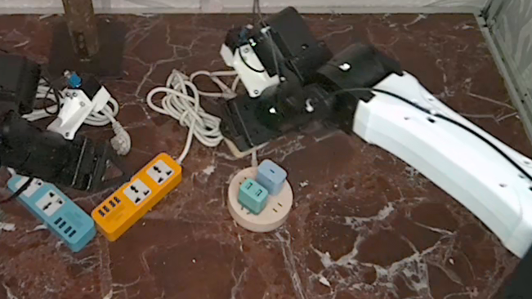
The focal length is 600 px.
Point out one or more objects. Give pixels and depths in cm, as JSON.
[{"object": "teal charger plug", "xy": [250, 197], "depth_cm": 89.4}, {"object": "round pink power socket", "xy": [278, 209], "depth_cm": 92.8}, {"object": "blue charger plug", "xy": [270, 177], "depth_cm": 92.2}]
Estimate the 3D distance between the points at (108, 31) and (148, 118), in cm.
22.6
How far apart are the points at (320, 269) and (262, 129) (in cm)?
29.5
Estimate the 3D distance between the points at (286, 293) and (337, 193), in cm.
19.1
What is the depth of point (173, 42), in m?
1.178
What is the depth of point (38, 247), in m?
0.919
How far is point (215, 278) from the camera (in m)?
0.888
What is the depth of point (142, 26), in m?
1.214
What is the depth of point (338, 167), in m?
1.014
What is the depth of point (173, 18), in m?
1.220
